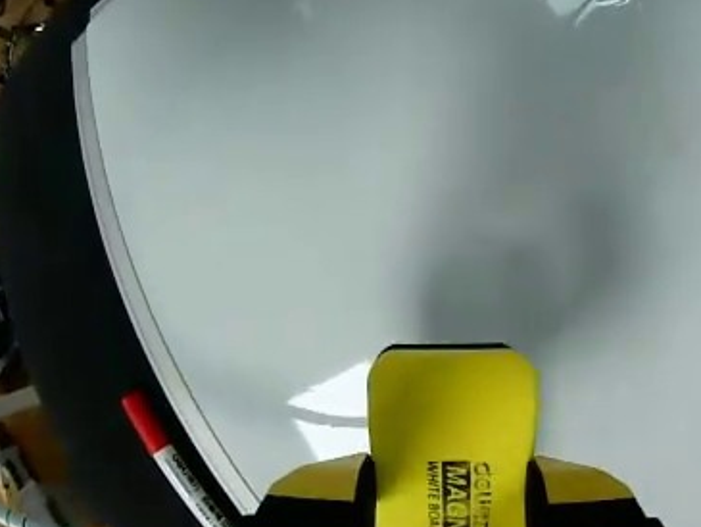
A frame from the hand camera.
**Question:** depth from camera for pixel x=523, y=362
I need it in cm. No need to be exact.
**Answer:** 9 cm

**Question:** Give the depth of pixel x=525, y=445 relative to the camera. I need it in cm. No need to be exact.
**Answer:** 9 cm

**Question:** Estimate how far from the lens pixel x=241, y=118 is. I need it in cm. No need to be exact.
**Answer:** 20 cm

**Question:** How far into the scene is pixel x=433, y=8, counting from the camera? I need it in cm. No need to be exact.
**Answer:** 18 cm

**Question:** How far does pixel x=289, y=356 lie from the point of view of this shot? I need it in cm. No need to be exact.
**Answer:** 19 cm

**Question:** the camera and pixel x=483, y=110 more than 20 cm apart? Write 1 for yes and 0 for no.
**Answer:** 0

